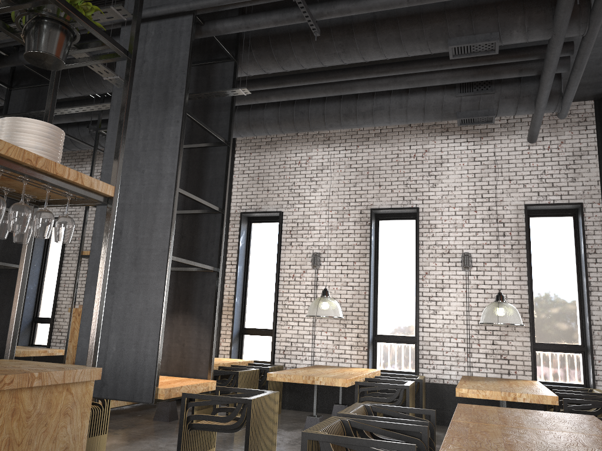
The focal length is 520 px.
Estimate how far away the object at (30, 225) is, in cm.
290.1
